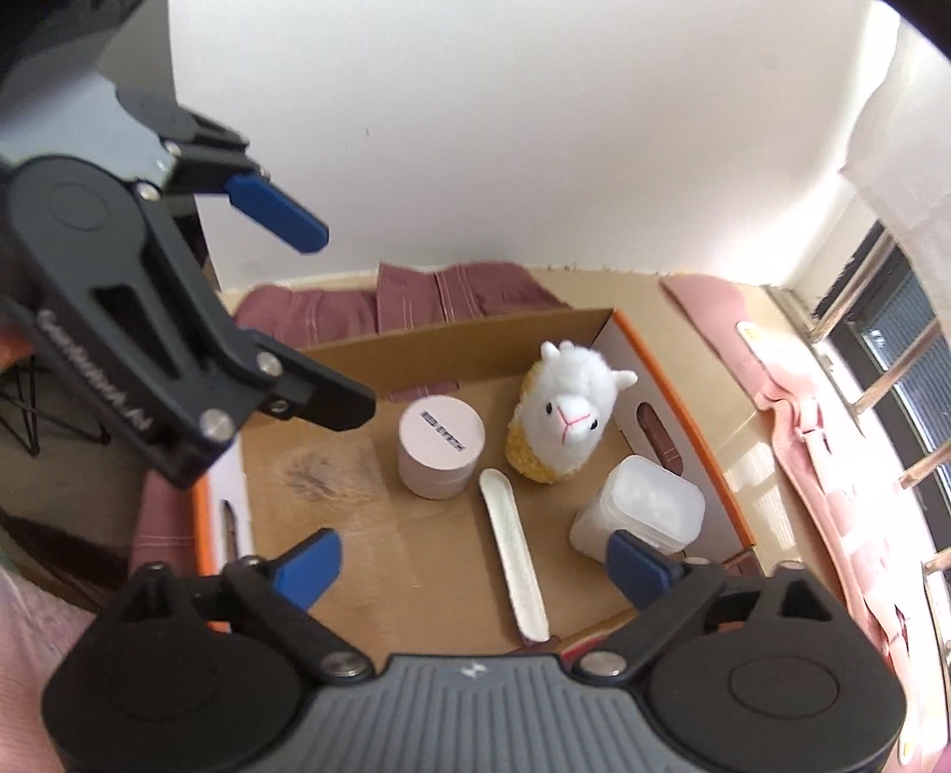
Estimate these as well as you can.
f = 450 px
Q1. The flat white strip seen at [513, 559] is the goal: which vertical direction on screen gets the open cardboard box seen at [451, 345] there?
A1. Down

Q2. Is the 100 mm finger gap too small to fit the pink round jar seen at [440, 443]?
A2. No

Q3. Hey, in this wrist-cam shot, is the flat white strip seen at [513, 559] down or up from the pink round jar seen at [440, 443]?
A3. Down

